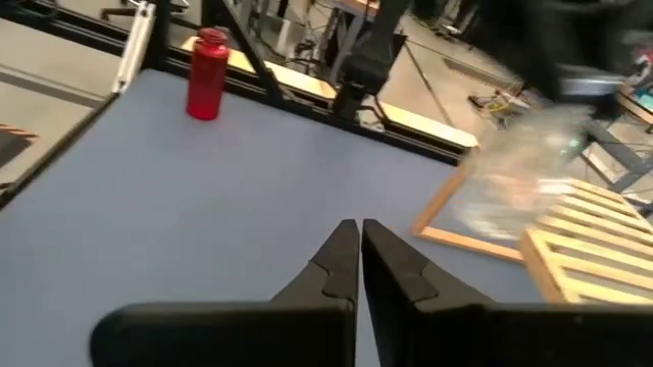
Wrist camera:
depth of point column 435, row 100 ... 328.6 cm
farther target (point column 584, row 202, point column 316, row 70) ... point column 316, row 70
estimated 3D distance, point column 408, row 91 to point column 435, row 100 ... 29.4 cm
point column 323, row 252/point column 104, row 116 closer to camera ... point column 323, row 252
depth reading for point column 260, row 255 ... 38.6 cm
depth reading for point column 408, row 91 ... 322.3 cm
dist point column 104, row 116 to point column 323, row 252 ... 49.0 cm
